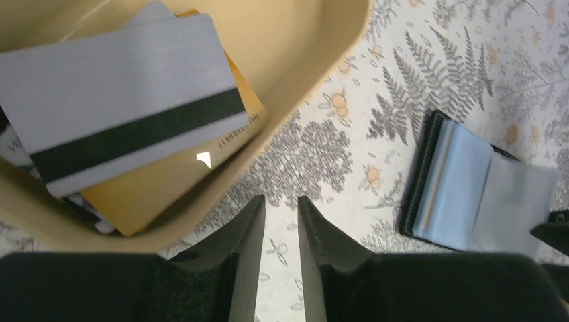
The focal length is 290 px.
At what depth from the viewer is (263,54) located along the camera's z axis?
0.548 ft

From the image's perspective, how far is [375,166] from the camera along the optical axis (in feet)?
0.694

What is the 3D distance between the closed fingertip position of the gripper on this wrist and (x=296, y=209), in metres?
0.038

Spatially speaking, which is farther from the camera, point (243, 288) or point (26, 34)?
point (26, 34)

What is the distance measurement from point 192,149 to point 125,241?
47mm

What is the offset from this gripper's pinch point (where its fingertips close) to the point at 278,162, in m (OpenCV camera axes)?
(-0.002, -0.020, 0.029)

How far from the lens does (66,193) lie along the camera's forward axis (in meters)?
0.109

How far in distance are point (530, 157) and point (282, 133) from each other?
0.289 meters

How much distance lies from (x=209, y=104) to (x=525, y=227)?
28.8cm

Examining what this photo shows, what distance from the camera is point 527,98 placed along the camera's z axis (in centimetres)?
29.4

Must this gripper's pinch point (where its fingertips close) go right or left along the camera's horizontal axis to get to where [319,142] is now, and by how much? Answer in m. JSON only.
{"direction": "right", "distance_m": 0.024}

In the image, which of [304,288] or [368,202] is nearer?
[304,288]

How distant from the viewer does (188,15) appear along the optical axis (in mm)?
132

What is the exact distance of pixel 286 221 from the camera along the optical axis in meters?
0.183

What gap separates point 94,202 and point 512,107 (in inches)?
13.92

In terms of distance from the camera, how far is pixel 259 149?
0.133 m

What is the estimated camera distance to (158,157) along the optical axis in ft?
0.402

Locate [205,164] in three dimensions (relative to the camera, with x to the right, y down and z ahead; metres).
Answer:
(-0.037, 0.000, 0.132)

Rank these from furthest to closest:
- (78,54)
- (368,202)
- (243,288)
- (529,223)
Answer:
(529,223) > (368,202) > (78,54) > (243,288)

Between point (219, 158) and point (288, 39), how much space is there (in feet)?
0.288

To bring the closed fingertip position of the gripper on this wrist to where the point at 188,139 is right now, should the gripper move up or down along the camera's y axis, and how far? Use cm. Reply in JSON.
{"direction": "up", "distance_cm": 3.0}

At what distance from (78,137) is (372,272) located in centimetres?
11.9

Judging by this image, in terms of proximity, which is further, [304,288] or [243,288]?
[304,288]

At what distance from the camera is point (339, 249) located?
0.259 ft

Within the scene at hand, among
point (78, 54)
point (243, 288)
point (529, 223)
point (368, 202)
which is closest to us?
point (243, 288)

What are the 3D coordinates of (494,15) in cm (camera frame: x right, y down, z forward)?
(19.3, -13.8, 26.3)

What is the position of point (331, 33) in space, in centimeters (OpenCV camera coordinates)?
(2.6, -7.6, 16.6)
